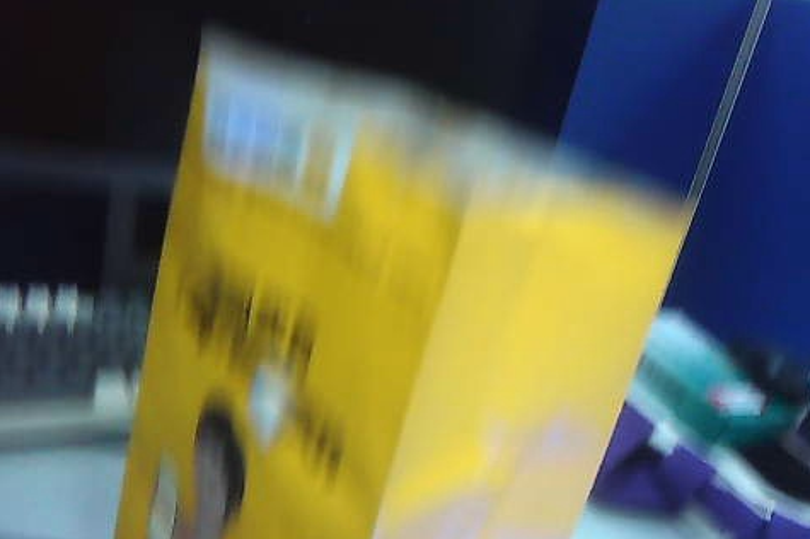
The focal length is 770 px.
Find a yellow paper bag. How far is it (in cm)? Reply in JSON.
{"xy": [411, 442], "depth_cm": 18.5}
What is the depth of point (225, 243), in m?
0.231
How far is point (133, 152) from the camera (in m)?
0.496
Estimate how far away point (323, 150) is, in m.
0.196
